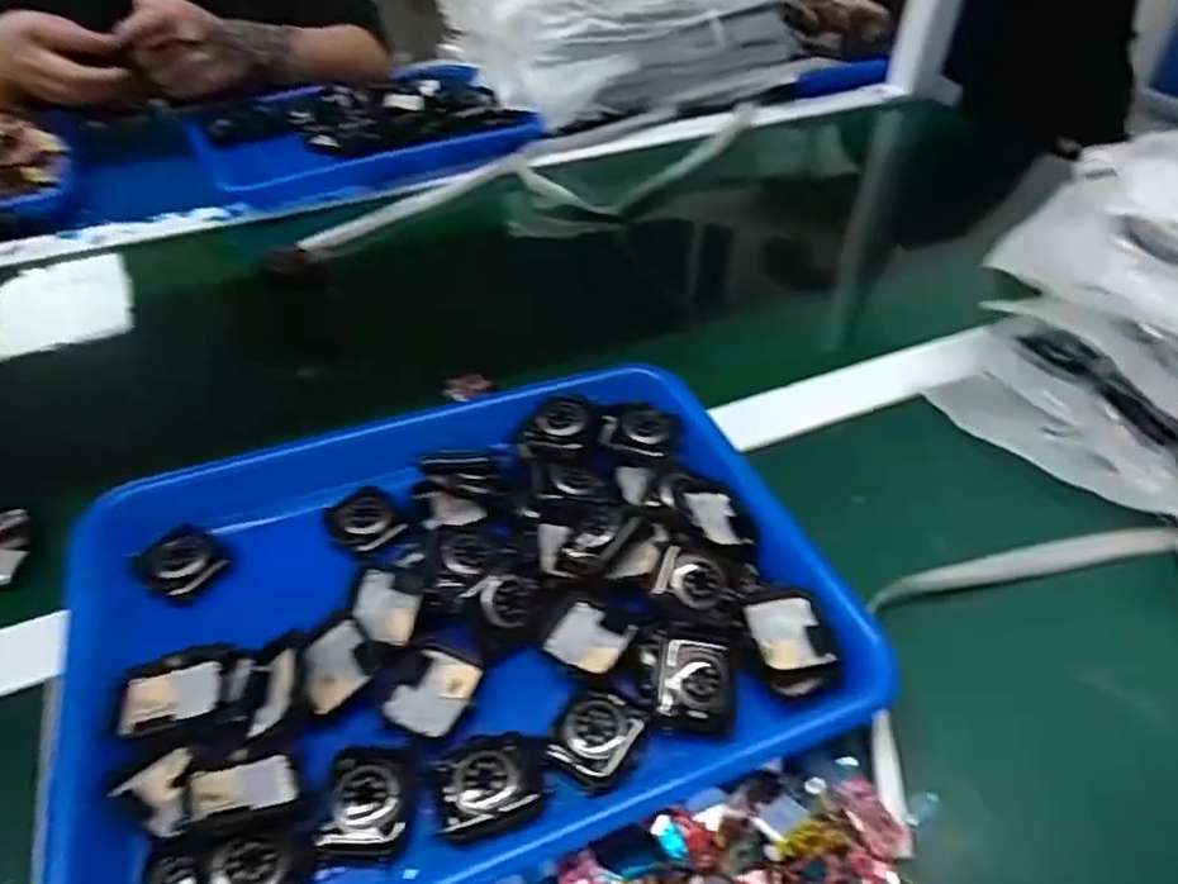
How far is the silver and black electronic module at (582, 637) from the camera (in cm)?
34.0
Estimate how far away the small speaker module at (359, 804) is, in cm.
29.3
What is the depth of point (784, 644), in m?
0.331
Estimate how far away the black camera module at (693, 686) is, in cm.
32.2
